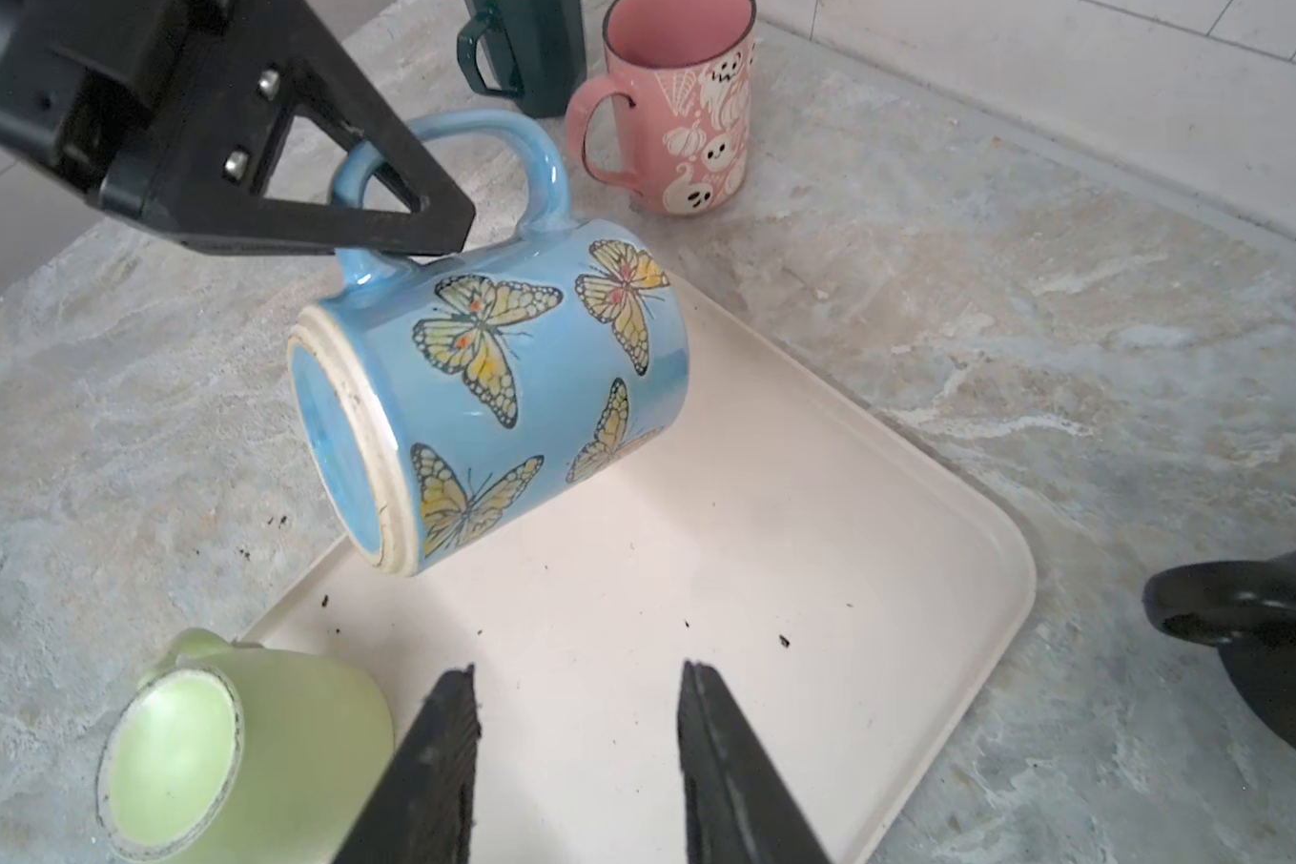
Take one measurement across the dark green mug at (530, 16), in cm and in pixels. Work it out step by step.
Physical size ≈ 7.8 cm
Edges: (470, 18), (581, 16)
Apparent size = sqrt((581 - 470)^2 + (18 - 16)^2) = 111 px
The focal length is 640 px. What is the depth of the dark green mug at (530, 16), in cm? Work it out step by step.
Depth = focal length * physical size / apparent size = 640 * 7.8 / 111 = 45.0 cm
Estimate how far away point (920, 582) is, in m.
0.308
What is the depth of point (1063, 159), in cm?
41.6
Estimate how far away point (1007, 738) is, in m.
0.277
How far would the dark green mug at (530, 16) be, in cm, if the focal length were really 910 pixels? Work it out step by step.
Depth = focal length * physical size / apparent size = 910 * 7.8 / 111 = 63.9 cm
